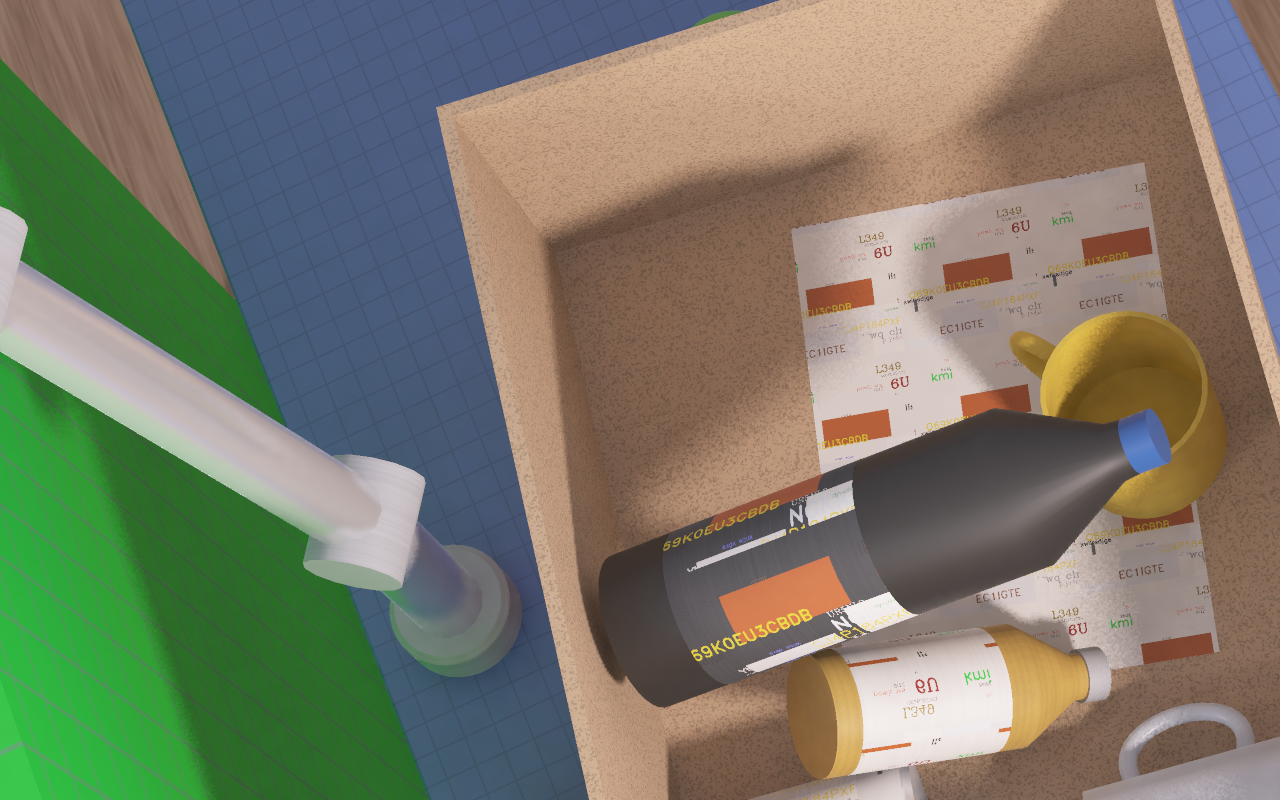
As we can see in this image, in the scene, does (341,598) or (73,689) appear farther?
(341,598)

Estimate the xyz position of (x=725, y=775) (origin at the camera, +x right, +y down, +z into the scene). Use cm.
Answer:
(4.8, 21.2, 241.6)

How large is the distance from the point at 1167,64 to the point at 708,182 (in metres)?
0.28

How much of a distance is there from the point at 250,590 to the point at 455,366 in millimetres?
369

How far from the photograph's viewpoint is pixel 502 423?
2521mm

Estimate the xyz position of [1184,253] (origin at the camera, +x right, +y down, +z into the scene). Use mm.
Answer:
(312, -84, 2448)

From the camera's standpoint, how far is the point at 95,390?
207.9cm

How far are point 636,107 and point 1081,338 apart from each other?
0.28 m

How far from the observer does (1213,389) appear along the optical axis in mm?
2366

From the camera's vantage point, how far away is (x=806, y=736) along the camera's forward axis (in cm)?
231.3

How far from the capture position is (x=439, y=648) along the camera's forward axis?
2447 mm

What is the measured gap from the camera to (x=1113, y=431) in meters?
2.20

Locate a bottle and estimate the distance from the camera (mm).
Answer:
(933, 698), 2291 mm

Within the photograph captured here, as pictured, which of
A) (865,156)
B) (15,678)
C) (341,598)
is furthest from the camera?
(341,598)

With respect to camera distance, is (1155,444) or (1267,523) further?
(1267,523)

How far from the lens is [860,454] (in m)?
2.46

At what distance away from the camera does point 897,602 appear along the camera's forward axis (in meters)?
2.24

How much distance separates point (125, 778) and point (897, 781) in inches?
16.42
